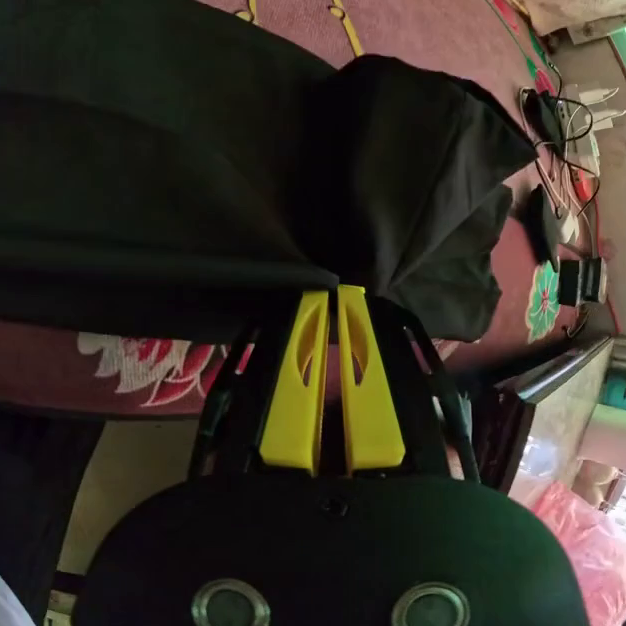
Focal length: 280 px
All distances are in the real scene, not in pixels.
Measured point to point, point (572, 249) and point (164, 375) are 93.0 cm apart.
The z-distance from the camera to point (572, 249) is 55.1 cm.
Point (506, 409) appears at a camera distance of 24.4 cm.
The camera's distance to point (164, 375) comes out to 21.8 cm.
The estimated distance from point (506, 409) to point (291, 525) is 29.5 cm.
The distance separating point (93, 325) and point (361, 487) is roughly 22.5 cm.
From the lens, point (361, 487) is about 5.0 cm away.
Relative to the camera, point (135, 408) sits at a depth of 21.5 cm.
